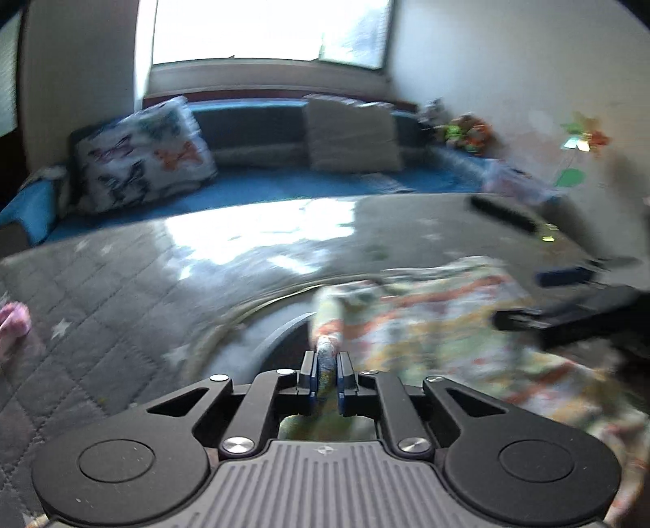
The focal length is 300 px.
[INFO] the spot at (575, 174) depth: 102.2 centimeters
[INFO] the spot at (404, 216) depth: 44.8 centimeters
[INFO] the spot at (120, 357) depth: 19.2 centimeters
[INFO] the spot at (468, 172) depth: 164.0 centimeters
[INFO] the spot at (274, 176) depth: 147.2 centimeters
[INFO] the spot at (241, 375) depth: 20.5 centimeters
